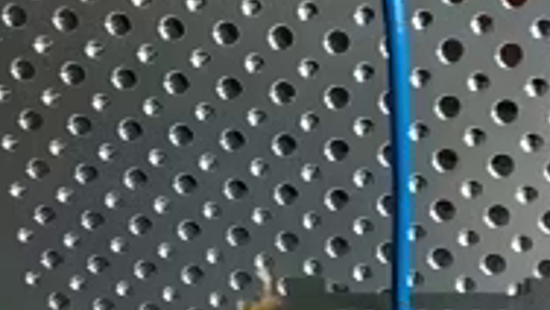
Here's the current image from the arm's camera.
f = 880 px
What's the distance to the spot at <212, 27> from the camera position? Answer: 322 millimeters
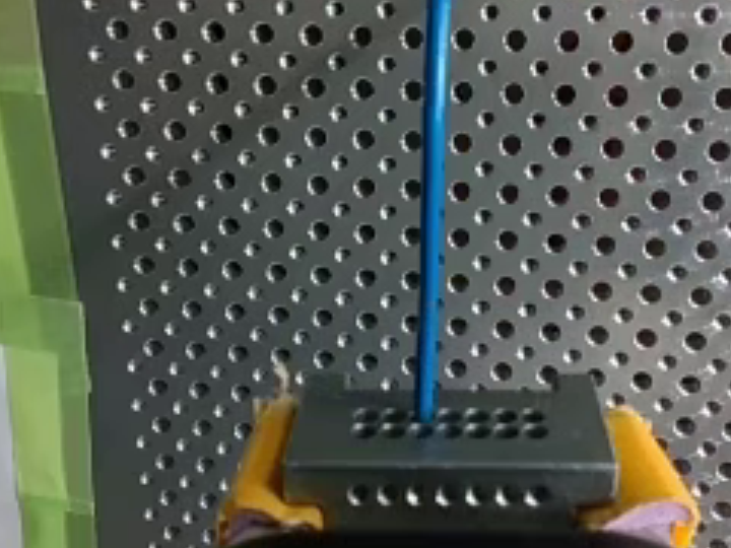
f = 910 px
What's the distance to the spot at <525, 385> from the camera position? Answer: 398 millimeters
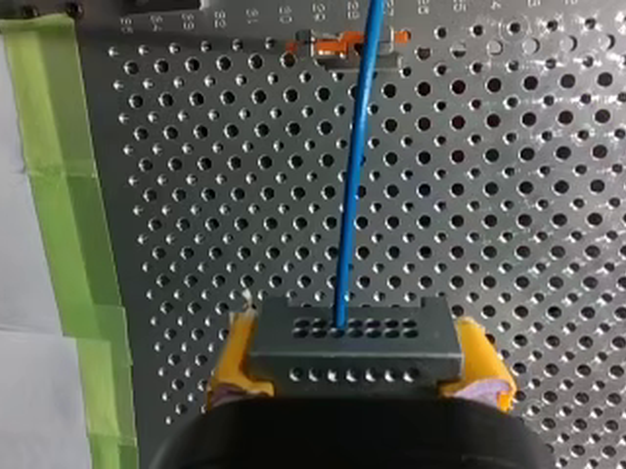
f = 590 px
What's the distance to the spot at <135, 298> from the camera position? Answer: 422 millimeters
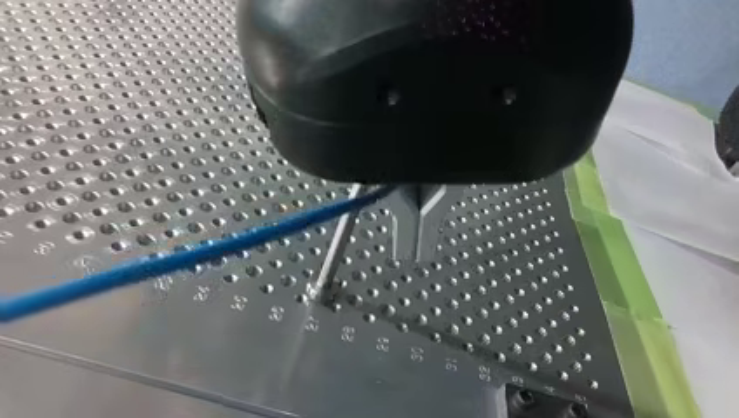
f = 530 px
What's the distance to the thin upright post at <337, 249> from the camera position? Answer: 279 millimeters
